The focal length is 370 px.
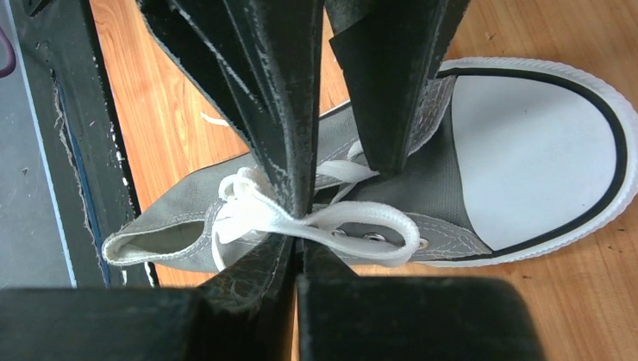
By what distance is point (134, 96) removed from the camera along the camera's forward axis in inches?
12.10

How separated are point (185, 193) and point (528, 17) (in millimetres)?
202

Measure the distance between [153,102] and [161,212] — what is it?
117 millimetres

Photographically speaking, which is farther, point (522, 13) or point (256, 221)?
point (522, 13)

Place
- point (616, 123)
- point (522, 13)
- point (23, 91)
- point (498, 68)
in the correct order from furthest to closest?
point (23, 91)
point (522, 13)
point (498, 68)
point (616, 123)

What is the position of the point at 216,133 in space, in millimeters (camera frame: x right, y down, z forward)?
(-73, -33, 263)

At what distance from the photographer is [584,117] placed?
0.122 m

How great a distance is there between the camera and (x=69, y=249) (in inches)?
14.62

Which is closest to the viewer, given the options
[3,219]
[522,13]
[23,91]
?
[522,13]

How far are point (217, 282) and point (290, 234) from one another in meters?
0.042

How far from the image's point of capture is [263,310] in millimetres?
64

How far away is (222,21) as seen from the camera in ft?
0.317

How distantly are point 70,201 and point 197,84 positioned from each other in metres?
0.330

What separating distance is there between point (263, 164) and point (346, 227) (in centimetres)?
5.0

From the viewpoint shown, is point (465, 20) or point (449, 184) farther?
point (465, 20)

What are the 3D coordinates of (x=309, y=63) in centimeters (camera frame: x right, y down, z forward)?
(-0.2, -2.6, 8.3)

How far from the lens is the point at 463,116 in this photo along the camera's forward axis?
0.464 feet

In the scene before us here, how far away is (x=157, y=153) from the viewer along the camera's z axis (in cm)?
29.7

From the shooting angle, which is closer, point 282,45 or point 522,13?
point 282,45

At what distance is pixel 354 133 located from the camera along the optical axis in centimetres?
17.5

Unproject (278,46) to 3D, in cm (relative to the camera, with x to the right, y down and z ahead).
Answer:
(-0.8, -2.7, 7.5)

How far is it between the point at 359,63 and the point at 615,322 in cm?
15.2

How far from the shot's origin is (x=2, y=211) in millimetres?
446
